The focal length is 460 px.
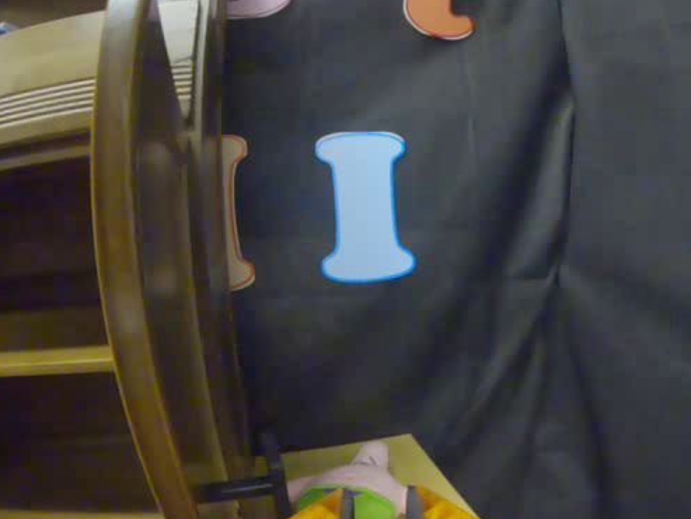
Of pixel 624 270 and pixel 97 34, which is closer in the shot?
pixel 97 34

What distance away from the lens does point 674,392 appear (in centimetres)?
62.1

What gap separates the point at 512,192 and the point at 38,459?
106.2 cm

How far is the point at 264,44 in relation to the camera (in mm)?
747

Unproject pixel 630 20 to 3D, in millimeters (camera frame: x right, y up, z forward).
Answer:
(565, 588, 670)

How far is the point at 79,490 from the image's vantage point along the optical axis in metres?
0.498

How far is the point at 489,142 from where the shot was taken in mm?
860

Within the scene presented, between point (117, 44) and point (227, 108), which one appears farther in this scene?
point (227, 108)

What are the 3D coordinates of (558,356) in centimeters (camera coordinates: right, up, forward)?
(50.0, -25.0, 94.9)

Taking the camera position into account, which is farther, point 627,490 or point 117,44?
point 627,490

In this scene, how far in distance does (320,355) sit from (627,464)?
69.1cm

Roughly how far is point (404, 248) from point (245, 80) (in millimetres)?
460

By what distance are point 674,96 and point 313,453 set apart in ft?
3.415

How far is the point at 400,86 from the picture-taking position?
819 millimetres

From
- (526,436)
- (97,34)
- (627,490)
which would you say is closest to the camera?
(97,34)

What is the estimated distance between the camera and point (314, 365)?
811mm

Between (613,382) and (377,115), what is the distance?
75.8cm

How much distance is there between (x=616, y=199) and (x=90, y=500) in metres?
1.089

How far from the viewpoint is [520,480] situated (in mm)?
996

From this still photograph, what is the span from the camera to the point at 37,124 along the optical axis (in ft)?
1.013

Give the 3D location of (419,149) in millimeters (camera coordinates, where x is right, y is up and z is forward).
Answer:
(138, 240, 830)

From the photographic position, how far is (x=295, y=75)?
76.9 cm

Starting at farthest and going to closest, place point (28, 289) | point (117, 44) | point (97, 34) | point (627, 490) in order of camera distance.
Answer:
point (627, 490) → point (28, 289) → point (97, 34) → point (117, 44)
